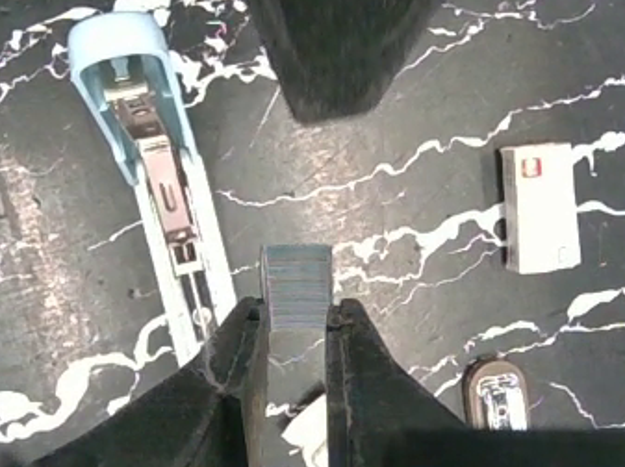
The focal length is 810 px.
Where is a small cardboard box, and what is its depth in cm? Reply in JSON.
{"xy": [540, 208], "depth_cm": 34.6}
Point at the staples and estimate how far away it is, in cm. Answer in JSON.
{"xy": [297, 282], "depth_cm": 14.4}
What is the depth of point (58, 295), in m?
0.341
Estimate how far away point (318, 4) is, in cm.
10.8
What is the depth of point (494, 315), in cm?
36.8
